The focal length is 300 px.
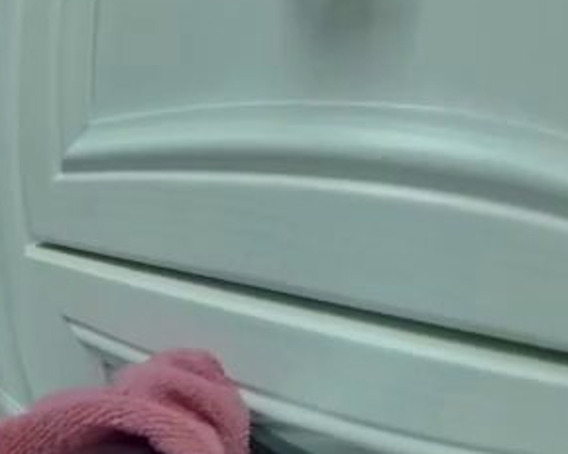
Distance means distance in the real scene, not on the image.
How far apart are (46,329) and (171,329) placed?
0.307 feet

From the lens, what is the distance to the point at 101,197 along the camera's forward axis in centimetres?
9.2

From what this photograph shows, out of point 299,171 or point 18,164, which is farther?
point 18,164

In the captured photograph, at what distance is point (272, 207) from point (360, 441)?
7.7 centimetres

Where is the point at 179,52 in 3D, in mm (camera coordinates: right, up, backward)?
(-29, 54, -83)

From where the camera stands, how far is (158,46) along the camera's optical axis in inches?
3.31

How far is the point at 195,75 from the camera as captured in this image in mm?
83

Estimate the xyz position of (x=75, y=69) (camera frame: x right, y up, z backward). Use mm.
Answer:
(-73, 62, -90)

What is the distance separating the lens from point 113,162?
8.9 cm

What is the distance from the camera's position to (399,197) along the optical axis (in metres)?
0.07

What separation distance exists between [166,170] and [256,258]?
0.125 feet

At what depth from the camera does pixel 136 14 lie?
8.4 centimetres

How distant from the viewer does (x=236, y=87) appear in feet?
0.26

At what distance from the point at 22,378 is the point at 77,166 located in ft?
0.64

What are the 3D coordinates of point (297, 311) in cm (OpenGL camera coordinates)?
(0.4, -2.3, -8.1)

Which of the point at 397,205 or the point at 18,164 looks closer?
the point at 397,205

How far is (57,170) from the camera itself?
9.8 cm

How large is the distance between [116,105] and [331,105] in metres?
0.07

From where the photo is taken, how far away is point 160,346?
0.305 ft

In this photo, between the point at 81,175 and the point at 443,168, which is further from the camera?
the point at 81,175
